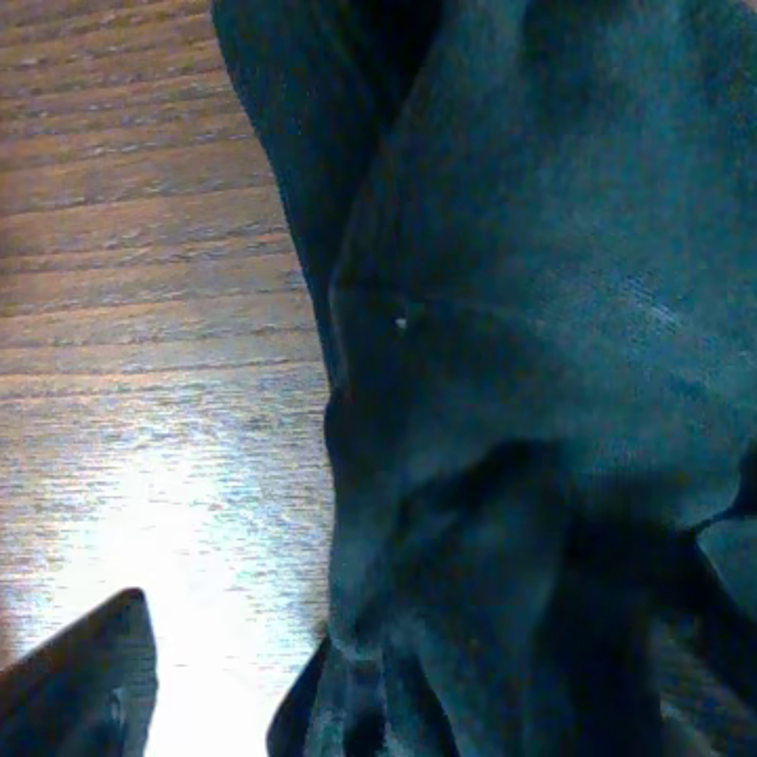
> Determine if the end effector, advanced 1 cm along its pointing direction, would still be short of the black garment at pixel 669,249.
Yes
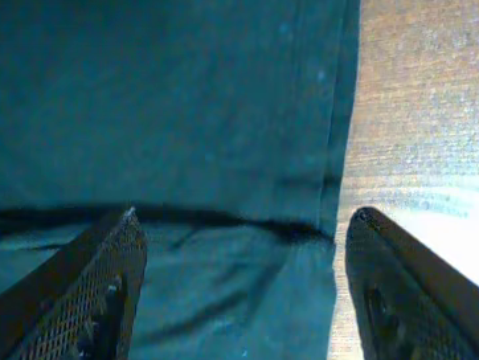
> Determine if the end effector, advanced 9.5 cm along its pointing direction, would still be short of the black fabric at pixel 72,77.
Yes
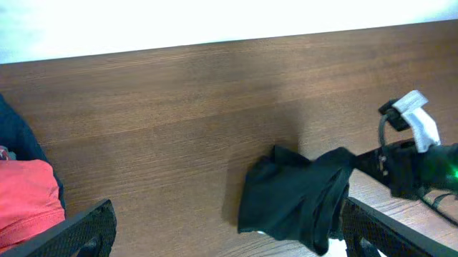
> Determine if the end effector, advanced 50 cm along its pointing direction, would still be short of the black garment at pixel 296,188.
No
